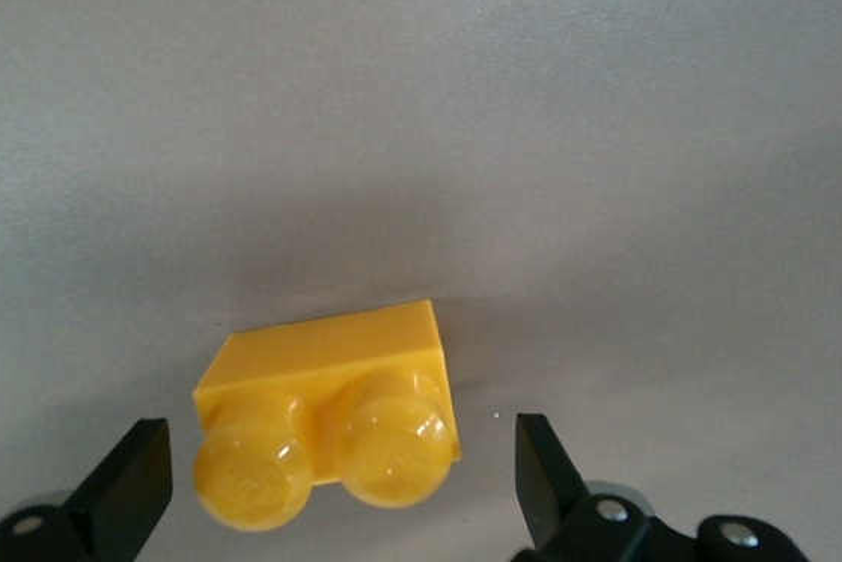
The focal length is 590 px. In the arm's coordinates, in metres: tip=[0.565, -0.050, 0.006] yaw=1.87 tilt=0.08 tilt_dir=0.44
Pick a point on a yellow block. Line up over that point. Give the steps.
Yellow block: pixel (339, 397)
Spot straight below the gripper: (346, 427)
Error right in the image ≈ 0.000 m
Error up in the image ≈ 0.019 m
Image right, in the arm's axes = (cos(yaw), sin(yaw)) = (cos(1.87), sin(1.87)) = (-0.295, 0.956)
Image up, in the arm's axes = (-sin(yaw), cos(yaw)) = (-0.956, -0.295)
Move = error right × image right + error up × image up = 0.000 × (-0.295, 0.956) + 0.019 × (-0.956, -0.295) = (-0.018, -0.006) m
Target = tip + move = (0.565, -0.050) + (-0.018, -0.006) = (0.547, -0.056) m
Distance to move = √((-0.018)² + (-0.006)²) = 0.019 m
Lined up already (within 0.02 m)? 0.019 < 0.02, so yes
